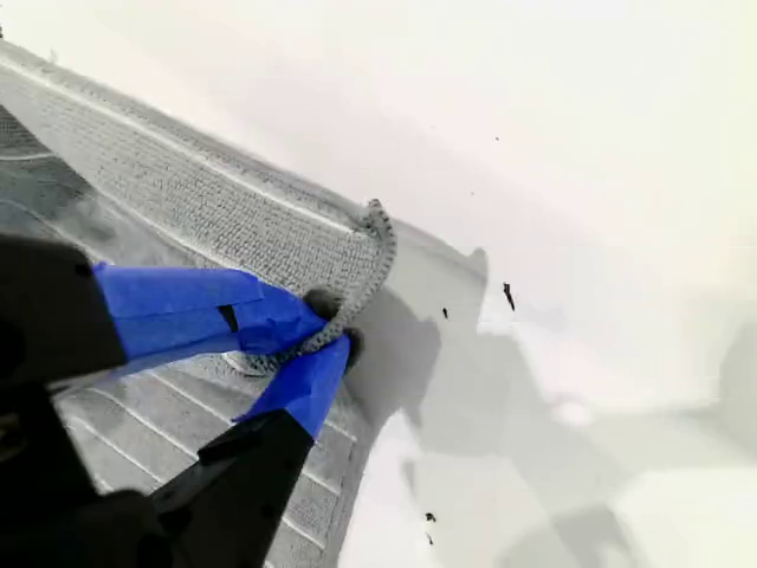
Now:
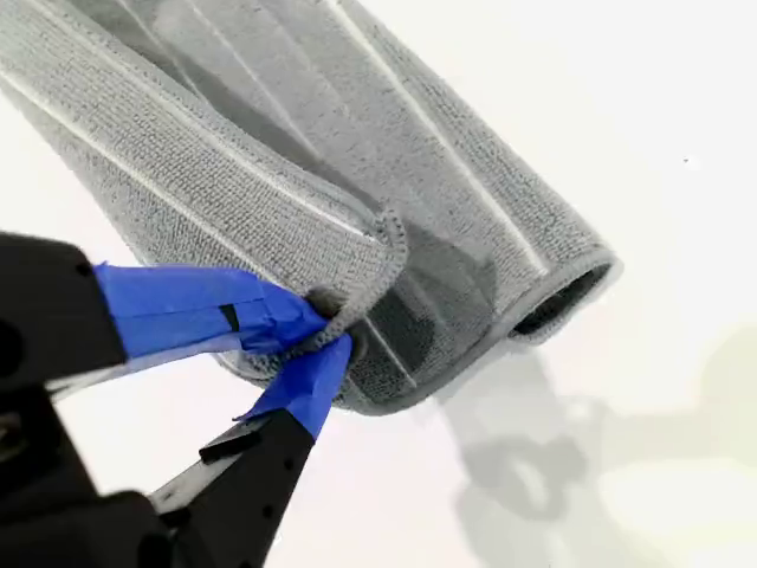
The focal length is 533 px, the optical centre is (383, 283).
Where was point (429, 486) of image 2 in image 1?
out of view
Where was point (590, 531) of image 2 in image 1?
out of view
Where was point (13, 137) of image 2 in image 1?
out of view
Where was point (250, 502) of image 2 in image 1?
on the gripper
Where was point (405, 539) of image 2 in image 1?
out of view
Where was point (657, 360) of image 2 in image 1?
out of view
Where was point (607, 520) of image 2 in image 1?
out of view
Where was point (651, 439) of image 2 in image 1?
out of view
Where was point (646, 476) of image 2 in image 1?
out of view
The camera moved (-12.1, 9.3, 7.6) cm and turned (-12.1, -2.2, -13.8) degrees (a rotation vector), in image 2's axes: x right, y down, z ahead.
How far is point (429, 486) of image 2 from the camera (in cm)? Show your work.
Match in image 1: out of view, so can't triangulate
Depth ≈ 22.8 cm
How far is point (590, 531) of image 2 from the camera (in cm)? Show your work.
Match in image 1: out of view, so can't triangulate
Depth ≈ 19.4 cm
